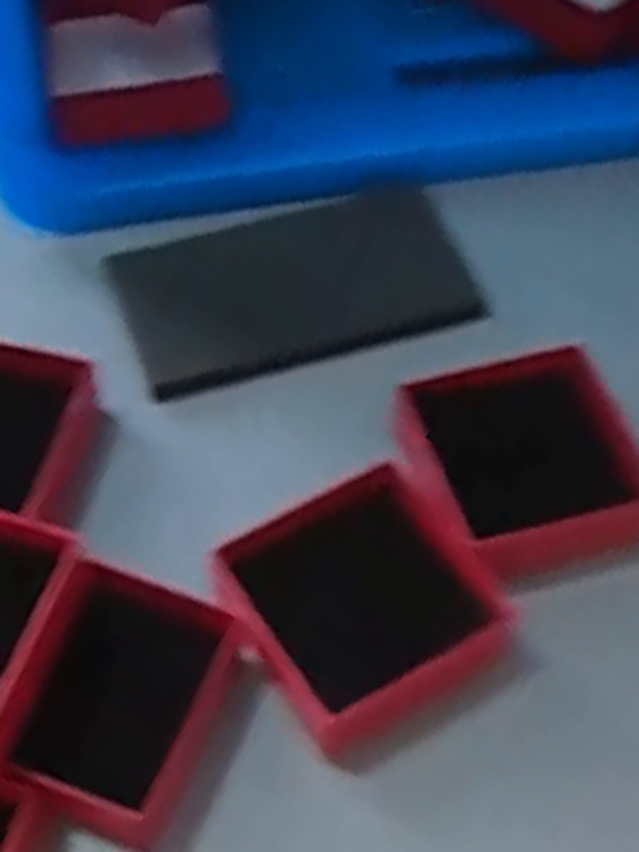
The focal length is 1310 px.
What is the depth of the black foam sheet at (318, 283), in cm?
61.7
